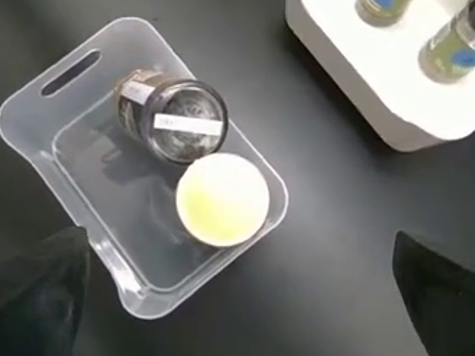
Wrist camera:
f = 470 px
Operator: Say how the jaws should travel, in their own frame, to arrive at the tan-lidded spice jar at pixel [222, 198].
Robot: 3 mm to the right, 64 mm down, 169 mm forward
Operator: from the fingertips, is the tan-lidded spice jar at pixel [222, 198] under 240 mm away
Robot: Yes
